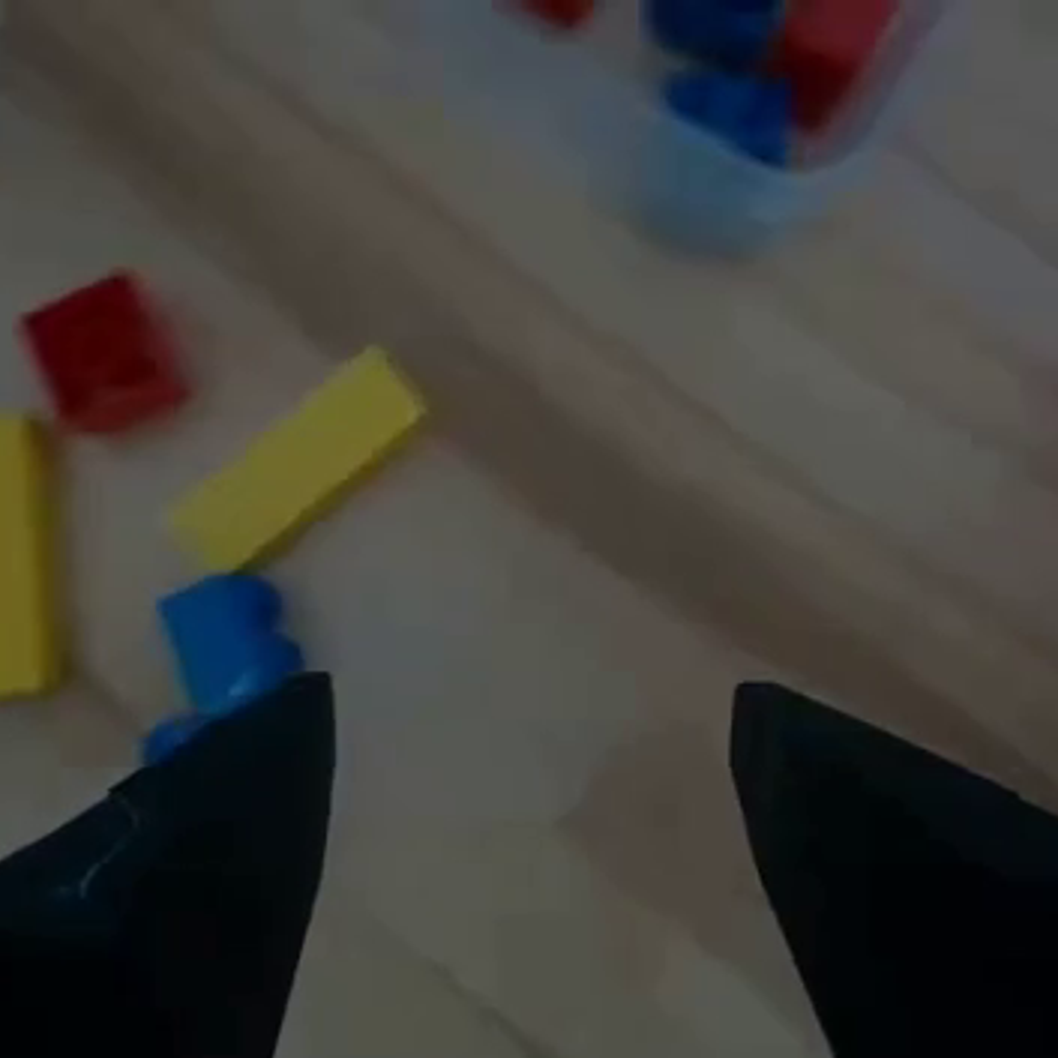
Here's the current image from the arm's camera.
Measure the width of the red cube from the image.
3.4 cm

I'm wondering how far the small blue block located at (x=220, y=627) is from the red cube located at (x=109, y=349).
7.9 cm

How much distance separates the camera from the small blue block?
23.3 cm

